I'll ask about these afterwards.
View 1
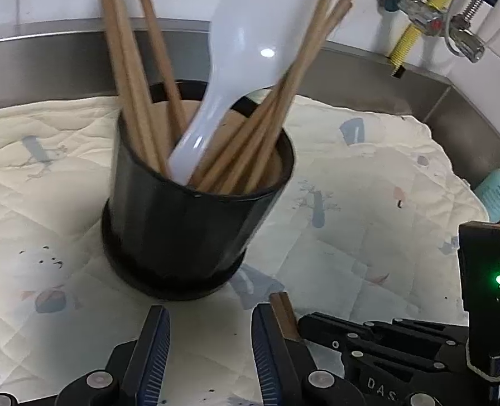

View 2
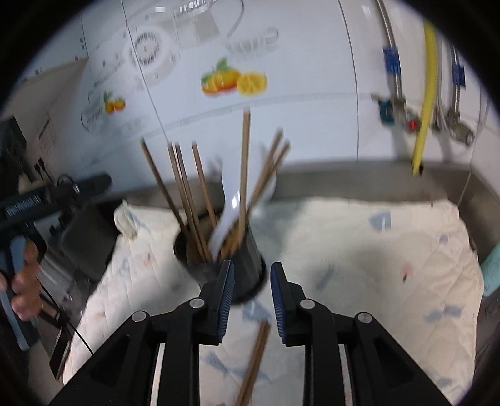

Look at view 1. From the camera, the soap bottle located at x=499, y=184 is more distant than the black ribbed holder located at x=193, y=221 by 26.5 cm.
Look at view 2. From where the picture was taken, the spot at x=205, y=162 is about 34.1 cm away.
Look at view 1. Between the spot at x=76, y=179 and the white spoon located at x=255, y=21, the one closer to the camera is the white spoon located at x=255, y=21.
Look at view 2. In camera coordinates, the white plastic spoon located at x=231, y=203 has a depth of 24.3 cm.
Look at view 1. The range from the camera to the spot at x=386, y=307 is 29.9 cm.
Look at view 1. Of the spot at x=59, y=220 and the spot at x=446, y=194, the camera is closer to the spot at x=59, y=220.
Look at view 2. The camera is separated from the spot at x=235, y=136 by 29.6 cm.
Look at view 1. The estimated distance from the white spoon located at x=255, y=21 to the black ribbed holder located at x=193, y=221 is 13.3 cm.
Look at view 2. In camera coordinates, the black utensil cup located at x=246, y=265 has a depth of 23.3 cm.
